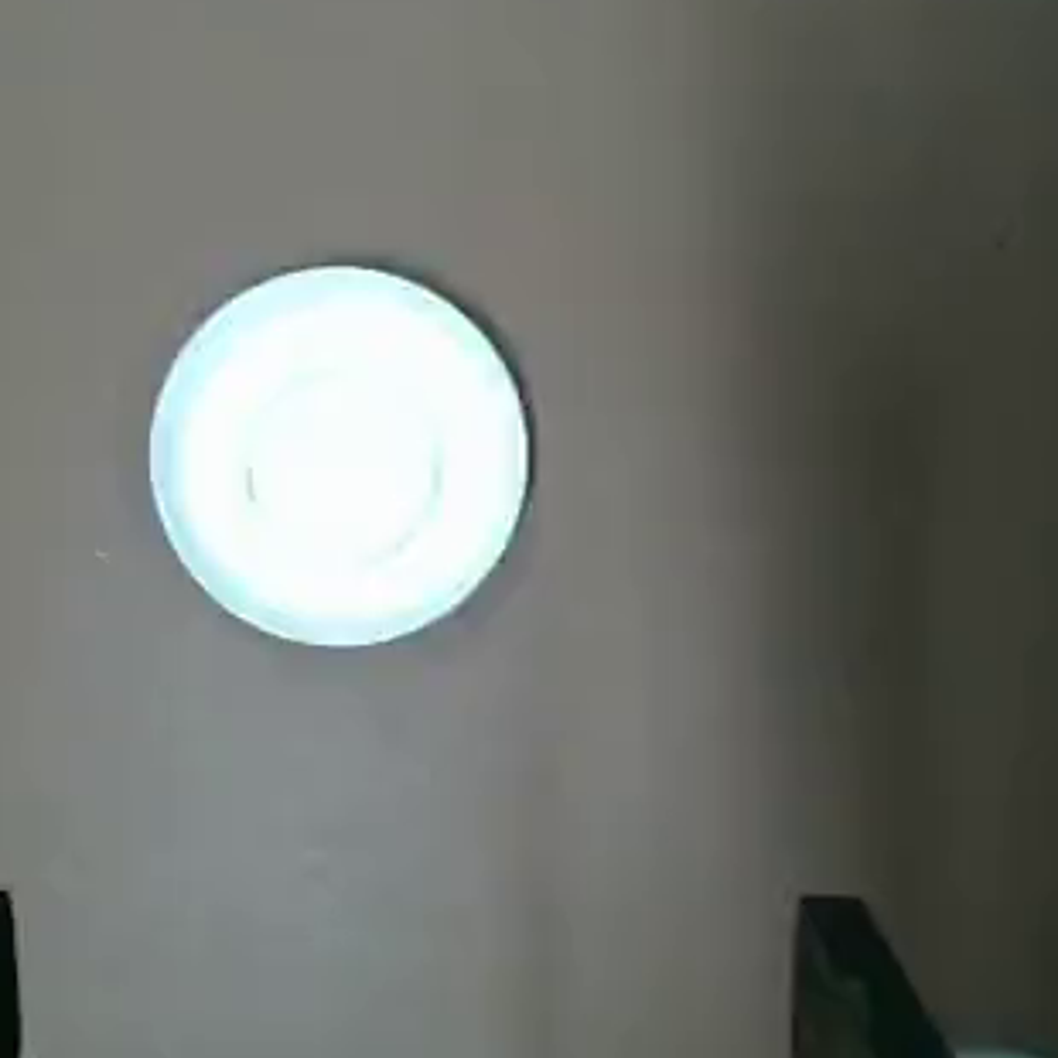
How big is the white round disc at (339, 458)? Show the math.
True span ≈ 18.5 cm
Endpoints: (339, 267), (339, 643)
Apparent span = 643 - 267 = 376 px
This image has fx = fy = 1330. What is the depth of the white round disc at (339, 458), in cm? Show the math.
Distance = focal length * true span / apparent span = 1330 * 18.5 / 376 = 65.4 cm
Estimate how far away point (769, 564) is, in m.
0.655
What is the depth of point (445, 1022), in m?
0.666
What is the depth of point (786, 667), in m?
0.655
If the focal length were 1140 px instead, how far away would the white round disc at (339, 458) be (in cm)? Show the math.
Distance = focal length * true span / apparent span = 1140 * 18.5 / 376 = 56.1 cm
